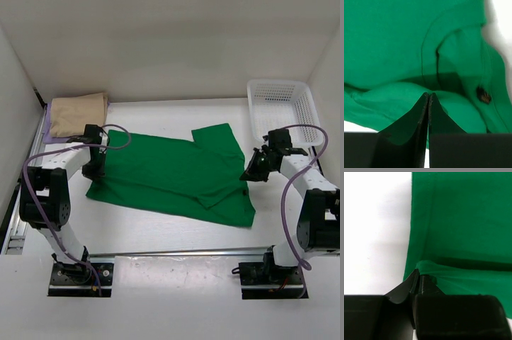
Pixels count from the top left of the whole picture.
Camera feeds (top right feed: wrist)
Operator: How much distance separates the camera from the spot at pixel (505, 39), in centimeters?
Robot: Estimated at 16.5 cm.
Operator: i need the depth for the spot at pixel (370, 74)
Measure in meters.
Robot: 0.287 m from the camera.
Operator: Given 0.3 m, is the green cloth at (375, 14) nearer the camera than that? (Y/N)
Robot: Y
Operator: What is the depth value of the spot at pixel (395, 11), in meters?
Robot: I'd estimate 0.207 m.
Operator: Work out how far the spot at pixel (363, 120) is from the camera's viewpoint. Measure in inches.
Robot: Depth: 13.8 in.
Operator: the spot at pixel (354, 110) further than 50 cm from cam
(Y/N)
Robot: N
